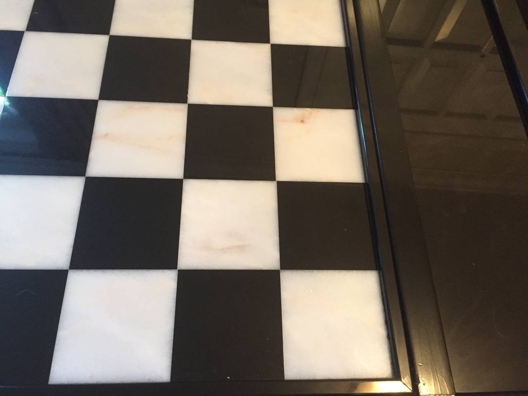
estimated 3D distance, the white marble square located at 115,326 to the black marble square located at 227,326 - 4.6 cm.
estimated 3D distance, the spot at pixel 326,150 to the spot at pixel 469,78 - 9.2 cm.
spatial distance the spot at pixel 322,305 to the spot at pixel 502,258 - 8.5 cm.
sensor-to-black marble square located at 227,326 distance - 21.7 cm.
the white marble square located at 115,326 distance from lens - 21.4 cm.
